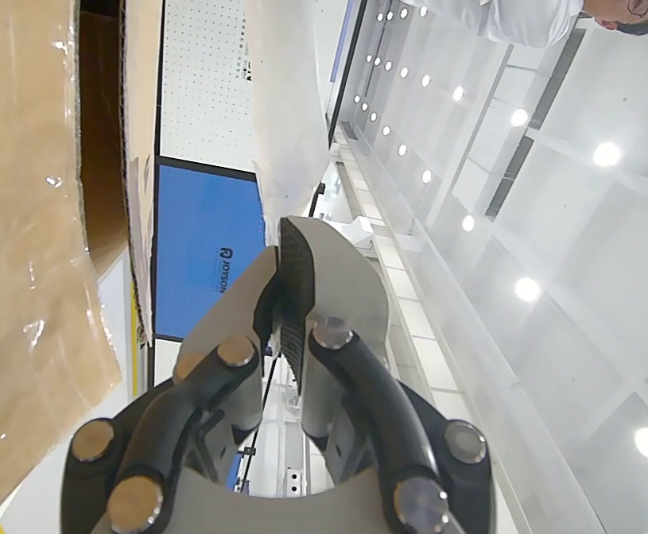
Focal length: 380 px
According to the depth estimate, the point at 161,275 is 2.8 meters from the camera.
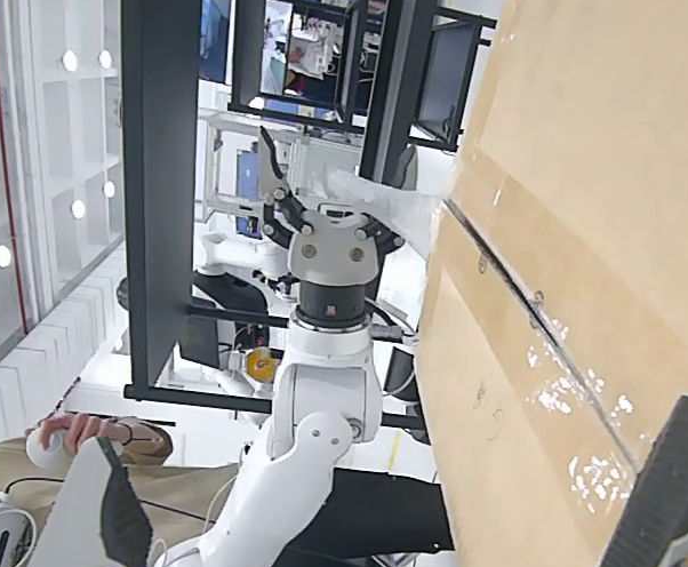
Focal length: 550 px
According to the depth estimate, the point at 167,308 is 0.9 meters from the camera.
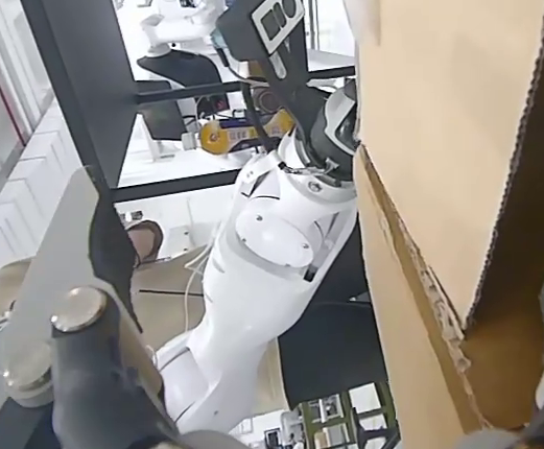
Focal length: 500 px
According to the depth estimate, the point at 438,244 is 0.2 meters from the camera.
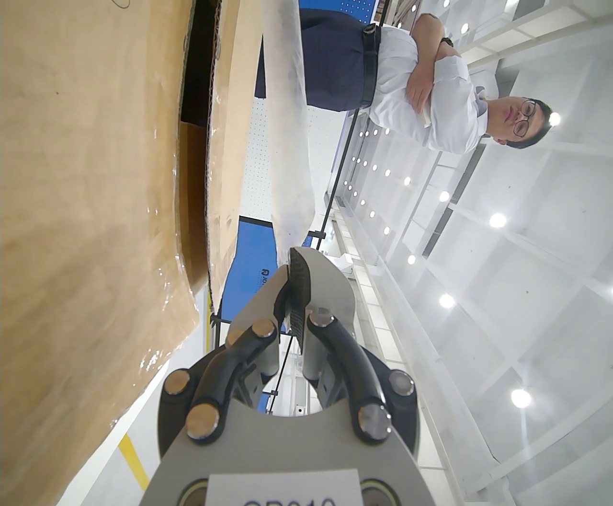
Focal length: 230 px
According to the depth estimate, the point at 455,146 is 0.8 meters from the camera.
